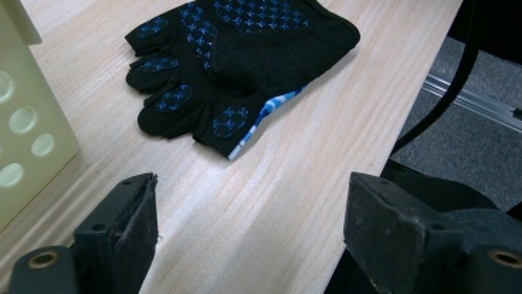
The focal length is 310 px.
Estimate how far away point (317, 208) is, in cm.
13.2
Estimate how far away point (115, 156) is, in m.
0.137
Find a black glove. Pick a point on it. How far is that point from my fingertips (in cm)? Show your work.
Where the fingertips would meet: pixel (253, 191), depth ~ 11.4 cm
Black glove: pixel (239, 64), depth ~ 15.2 cm
Forward = object depth - fingertip depth = 15.2 - 11.4 = 3.8 cm
Right of the fingertips ~ -0.4 cm
Down from the fingertips ~ -6.0 cm
Distance = sqrt(forward**2 + right**2 + down**2) = sqrt(3.8**2 + (-0.4)**2 + (-6.0)**2) = 7.1 cm
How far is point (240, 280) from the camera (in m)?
0.116
